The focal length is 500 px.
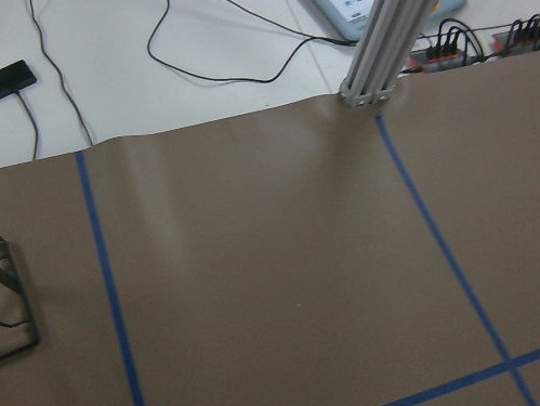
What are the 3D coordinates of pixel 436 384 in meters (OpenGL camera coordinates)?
(0.182, -0.199, -0.558)

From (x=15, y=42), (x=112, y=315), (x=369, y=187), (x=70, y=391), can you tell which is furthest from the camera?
(x=15, y=42)

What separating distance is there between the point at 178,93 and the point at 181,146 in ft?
0.651

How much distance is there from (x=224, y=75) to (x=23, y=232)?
42.0 cm

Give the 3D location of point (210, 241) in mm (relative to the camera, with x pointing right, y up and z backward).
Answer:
(-71, -47, -600)

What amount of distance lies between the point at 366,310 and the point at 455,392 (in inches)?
4.95

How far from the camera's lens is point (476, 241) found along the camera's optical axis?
2.087ft

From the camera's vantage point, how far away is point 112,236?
0.590 metres

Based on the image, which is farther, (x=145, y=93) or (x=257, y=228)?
(x=145, y=93)

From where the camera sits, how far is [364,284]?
1.962 ft

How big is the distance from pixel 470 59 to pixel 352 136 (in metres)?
0.327

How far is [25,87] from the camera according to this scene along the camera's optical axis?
0.786 m

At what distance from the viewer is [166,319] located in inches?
21.91

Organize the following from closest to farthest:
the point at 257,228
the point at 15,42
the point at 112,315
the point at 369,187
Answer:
the point at 112,315 < the point at 257,228 < the point at 369,187 < the point at 15,42

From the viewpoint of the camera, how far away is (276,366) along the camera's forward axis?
54.8 centimetres

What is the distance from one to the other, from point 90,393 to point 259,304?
20.1cm

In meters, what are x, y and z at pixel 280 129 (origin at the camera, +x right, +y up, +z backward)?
(0.014, 0.099, -0.678)

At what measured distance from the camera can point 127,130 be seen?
775mm

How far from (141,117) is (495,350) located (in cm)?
58.7

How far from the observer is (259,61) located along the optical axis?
0.862m

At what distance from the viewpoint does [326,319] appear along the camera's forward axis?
1.888 feet

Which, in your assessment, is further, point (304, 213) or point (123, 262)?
point (304, 213)

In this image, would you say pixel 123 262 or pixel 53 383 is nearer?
pixel 53 383
